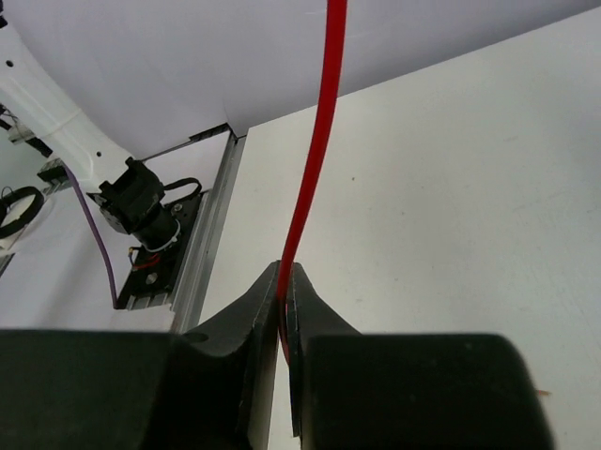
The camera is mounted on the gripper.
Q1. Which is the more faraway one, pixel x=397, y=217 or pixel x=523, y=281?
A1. pixel x=397, y=217

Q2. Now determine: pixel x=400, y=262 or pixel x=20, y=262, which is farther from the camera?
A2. pixel x=20, y=262

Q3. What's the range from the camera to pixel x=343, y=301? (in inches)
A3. 15.6 inches

